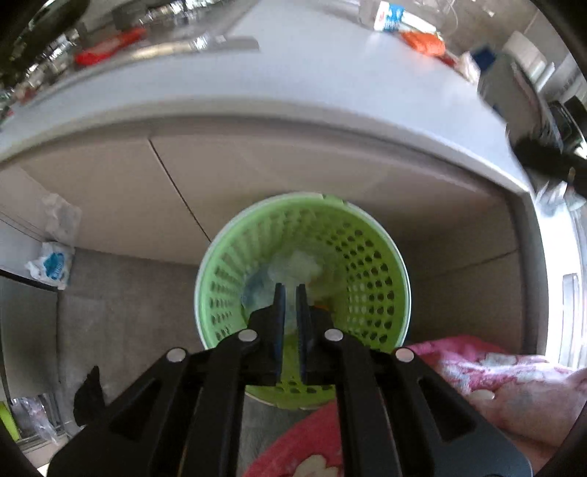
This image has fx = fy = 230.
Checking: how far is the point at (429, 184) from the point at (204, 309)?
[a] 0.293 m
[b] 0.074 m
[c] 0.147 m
a
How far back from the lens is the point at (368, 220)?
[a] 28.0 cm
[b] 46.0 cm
a
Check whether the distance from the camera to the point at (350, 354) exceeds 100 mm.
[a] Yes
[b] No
b
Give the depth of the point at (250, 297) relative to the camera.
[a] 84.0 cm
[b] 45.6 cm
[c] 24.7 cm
b
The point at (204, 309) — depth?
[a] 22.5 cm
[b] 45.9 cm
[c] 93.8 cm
a
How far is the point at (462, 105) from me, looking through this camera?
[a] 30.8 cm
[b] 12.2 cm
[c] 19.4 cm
c
